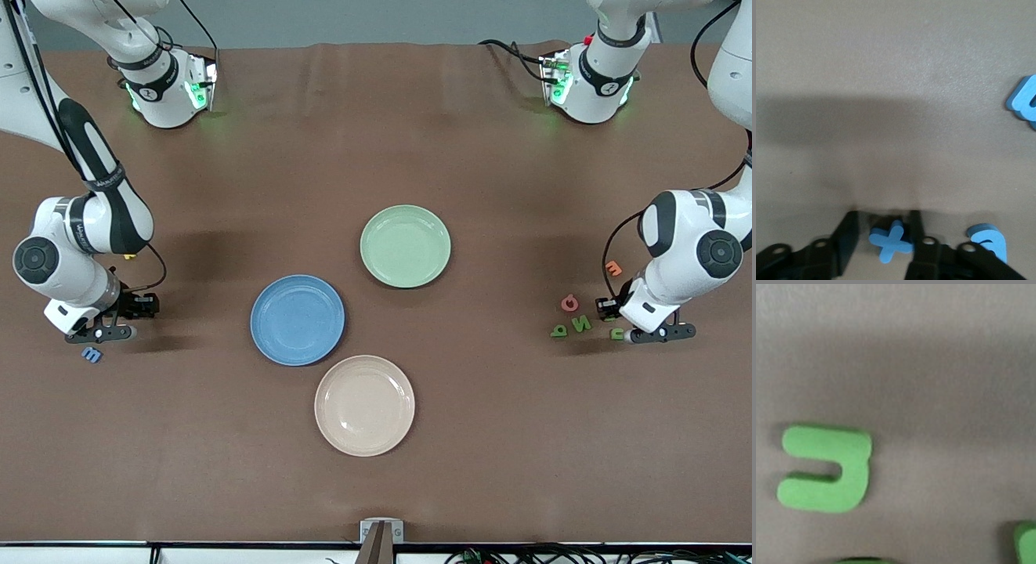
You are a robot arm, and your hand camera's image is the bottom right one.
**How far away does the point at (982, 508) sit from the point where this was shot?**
around 157 millimeters

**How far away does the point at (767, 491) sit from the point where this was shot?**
around 153 millimeters

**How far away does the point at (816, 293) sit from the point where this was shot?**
around 145 millimeters

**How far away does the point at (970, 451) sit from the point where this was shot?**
around 154 millimeters

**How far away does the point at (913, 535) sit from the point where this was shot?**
around 157 millimeters

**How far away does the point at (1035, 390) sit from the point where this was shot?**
around 152 millimeters

